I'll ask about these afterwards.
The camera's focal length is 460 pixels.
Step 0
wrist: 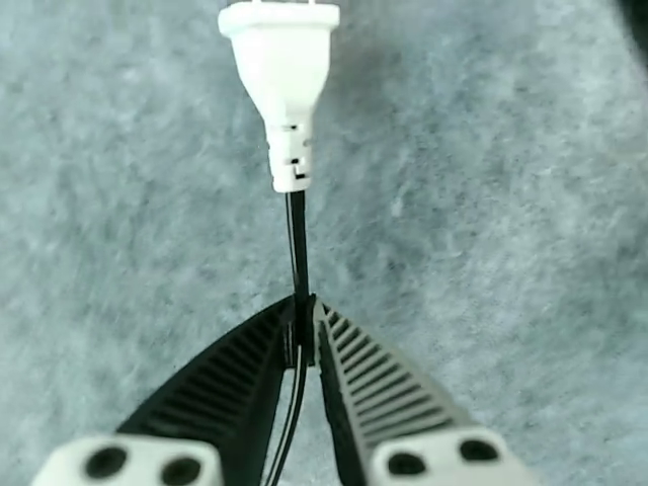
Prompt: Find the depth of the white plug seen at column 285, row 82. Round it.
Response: 10 cm

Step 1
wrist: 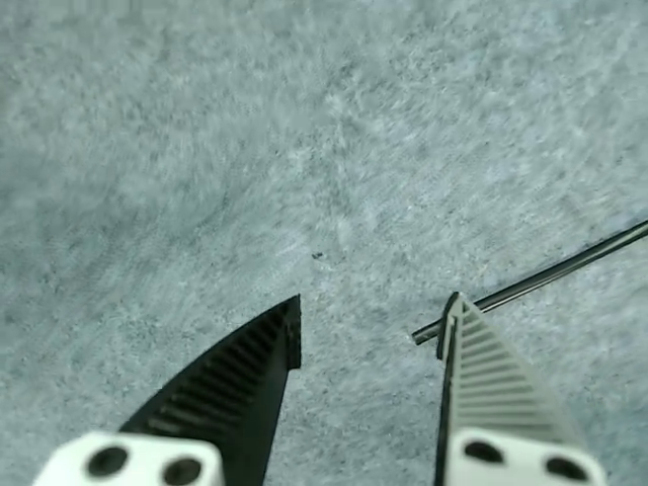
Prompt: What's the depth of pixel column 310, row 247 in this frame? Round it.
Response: 18 cm

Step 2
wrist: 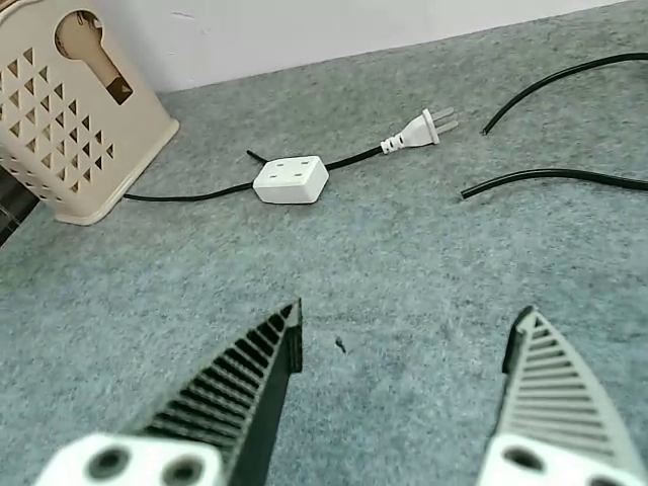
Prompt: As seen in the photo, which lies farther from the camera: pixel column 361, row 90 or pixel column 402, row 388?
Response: pixel column 361, row 90

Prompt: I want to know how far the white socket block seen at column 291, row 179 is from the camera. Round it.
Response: 29 cm

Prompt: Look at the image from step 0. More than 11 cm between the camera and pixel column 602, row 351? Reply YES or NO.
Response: YES

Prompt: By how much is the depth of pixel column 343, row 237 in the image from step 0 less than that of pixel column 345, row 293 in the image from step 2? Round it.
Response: 12 cm

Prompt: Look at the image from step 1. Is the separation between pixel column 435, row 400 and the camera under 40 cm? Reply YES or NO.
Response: YES

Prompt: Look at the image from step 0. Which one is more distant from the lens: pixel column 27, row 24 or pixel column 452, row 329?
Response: pixel column 452, row 329

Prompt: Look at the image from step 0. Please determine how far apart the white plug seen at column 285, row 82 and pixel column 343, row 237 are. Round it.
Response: 4 cm

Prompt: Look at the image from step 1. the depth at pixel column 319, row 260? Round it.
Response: 18 cm

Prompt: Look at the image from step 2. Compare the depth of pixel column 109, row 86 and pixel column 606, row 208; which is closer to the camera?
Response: pixel column 606, row 208

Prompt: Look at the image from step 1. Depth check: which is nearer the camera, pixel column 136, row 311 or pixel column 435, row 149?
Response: pixel column 435, row 149

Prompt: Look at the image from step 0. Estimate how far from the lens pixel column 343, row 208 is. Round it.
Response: 12 cm

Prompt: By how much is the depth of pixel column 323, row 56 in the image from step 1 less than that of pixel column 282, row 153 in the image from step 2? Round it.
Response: 21 cm

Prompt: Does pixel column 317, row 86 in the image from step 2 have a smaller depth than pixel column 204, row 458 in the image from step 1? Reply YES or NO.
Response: NO

